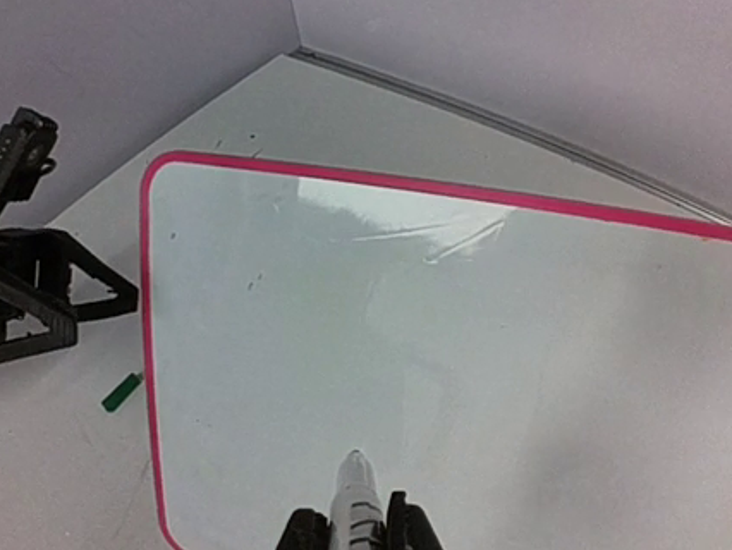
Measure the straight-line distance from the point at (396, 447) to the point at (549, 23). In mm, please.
480 mm.
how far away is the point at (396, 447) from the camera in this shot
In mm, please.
290 mm.
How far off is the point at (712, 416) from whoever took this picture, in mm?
232 mm.
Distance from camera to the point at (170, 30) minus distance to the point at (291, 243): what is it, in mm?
419 mm.
